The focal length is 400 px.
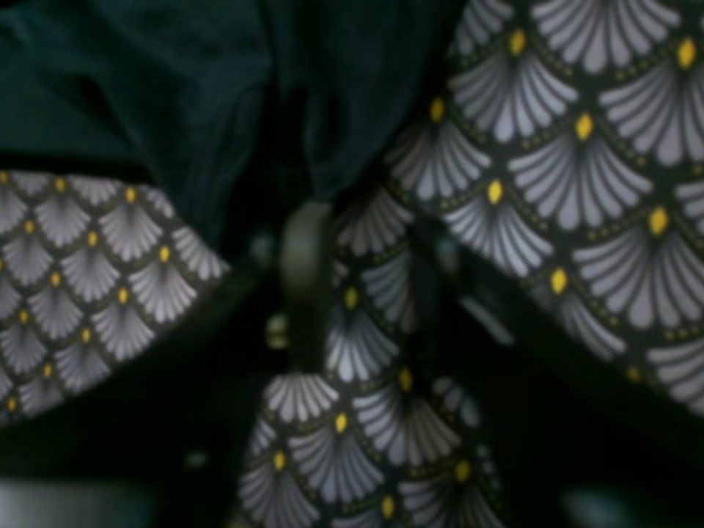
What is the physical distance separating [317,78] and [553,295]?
8.8 cm

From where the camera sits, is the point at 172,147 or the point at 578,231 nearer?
the point at 578,231

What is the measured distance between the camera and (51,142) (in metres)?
0.16

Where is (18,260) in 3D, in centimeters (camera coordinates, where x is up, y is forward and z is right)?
(0.1, 17.3, -13.9)

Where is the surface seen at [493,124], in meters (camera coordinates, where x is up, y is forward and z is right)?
(0.037, 0.105, 0.038)

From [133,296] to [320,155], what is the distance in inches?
3.55

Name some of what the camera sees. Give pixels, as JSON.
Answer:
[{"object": "T-shirt", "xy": [122, 89]}]

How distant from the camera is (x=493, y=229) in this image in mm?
105

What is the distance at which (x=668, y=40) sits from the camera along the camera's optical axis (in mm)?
91

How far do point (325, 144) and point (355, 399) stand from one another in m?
0.08

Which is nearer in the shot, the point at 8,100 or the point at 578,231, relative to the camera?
the point at 578,231

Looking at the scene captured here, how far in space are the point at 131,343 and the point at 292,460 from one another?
2.90 inches

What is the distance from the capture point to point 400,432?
11.5 centimetres

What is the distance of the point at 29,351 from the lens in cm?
17.2

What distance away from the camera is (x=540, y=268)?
101 millimetres

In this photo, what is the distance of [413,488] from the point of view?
0.12 meters

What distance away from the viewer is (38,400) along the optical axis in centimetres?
17.0
